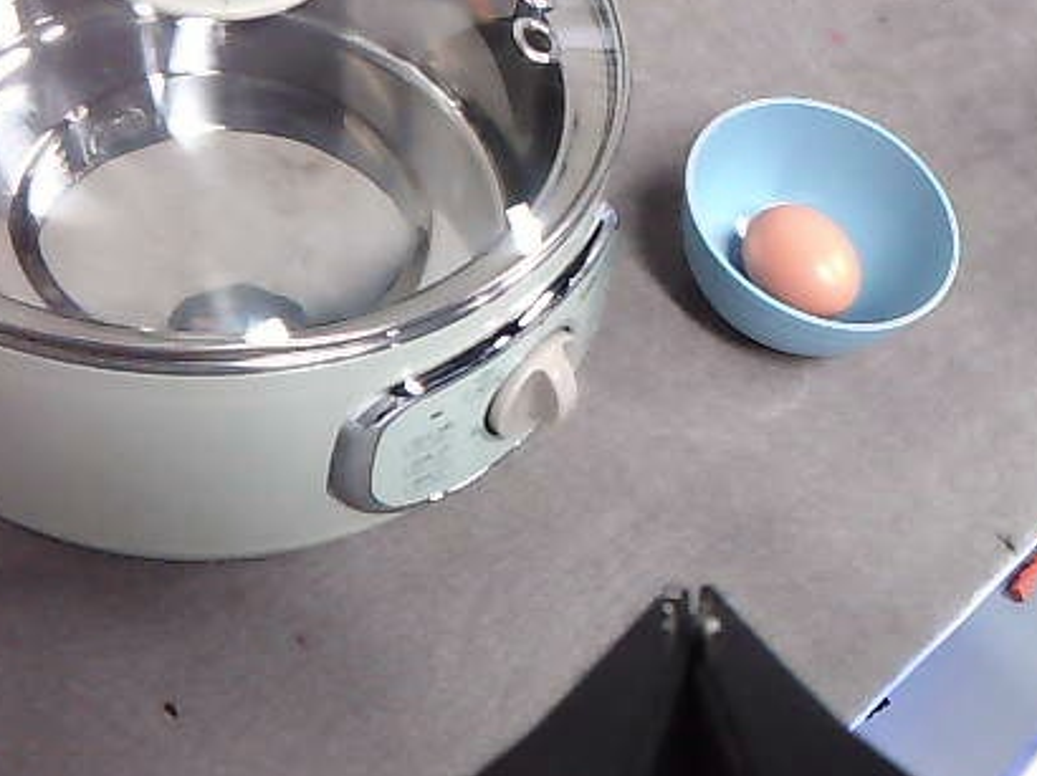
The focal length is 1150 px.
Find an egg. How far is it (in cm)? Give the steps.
Position in the image: (803, 259)
Endpoints: (748, 230), (861, 286)
Span in the image = sqrt((861 - 748)^2 + (286 - 230)^2) = 126 px
Real span ≈ 5.2 cm
Depth = focal length * real span / span in the image = 1150 * 5.2 / 126 = 47.5 cm
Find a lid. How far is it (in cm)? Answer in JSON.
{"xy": [246, 77], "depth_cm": 41.6}
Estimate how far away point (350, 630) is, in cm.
38.5
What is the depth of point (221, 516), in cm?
32.8
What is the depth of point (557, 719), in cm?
9.8
